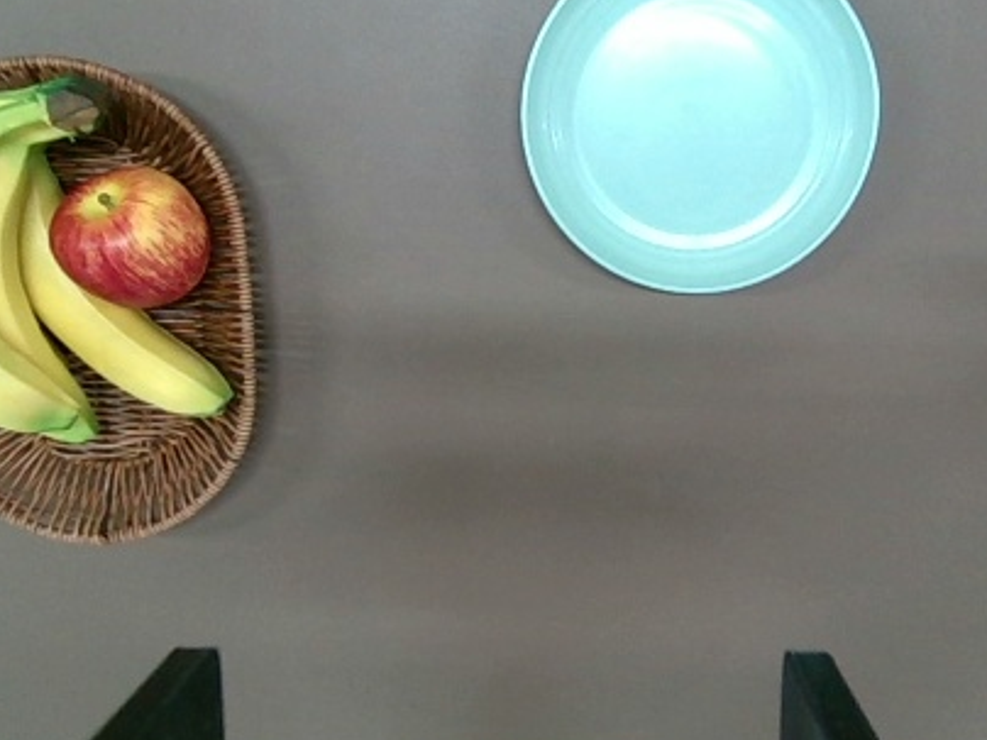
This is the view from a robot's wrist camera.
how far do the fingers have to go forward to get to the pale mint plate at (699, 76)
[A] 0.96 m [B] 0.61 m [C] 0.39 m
C

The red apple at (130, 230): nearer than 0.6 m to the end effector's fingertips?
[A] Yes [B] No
A

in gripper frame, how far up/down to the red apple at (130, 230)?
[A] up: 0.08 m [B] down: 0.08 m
A

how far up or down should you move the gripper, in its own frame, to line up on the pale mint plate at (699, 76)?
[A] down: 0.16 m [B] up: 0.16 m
B

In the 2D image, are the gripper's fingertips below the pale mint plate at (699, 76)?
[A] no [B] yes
B

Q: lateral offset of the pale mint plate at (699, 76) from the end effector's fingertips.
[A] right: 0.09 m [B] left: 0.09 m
A

